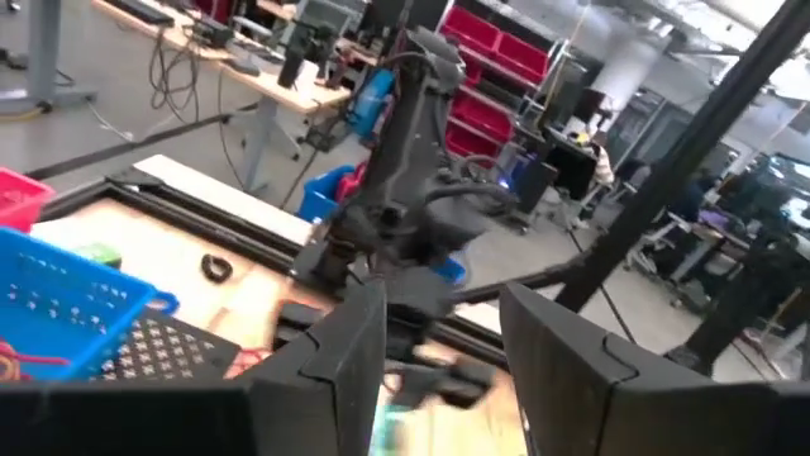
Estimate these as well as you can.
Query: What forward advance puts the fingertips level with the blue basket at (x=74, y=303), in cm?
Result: 15.4
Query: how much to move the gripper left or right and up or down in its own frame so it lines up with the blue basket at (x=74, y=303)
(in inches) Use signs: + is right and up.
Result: (-9.7, -3.5)
